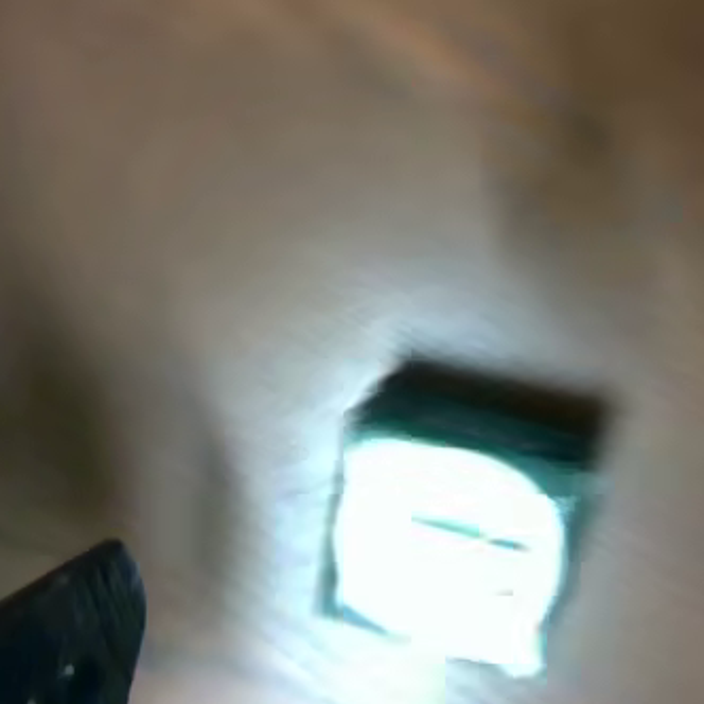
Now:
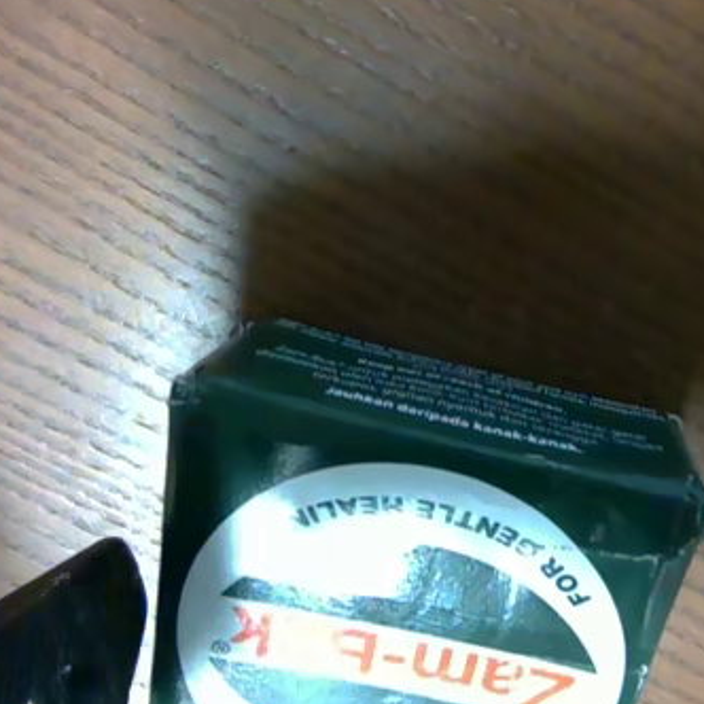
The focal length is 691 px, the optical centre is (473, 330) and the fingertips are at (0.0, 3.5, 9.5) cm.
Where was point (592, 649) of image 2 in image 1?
[540, 552]
